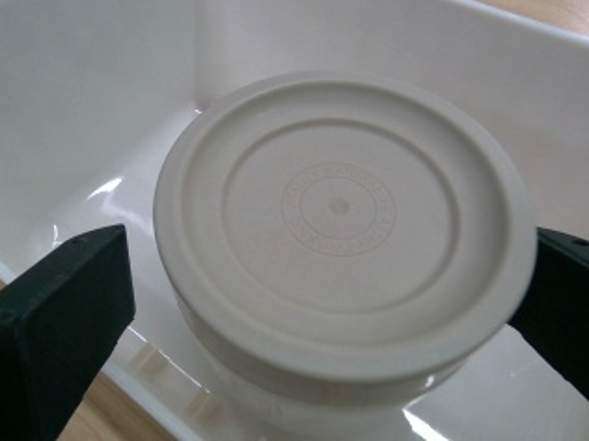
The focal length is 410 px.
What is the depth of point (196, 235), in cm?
8.1
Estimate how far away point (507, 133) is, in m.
0.14
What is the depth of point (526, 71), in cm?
12.8
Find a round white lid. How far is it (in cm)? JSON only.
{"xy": [345, 229], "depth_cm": 8.6}
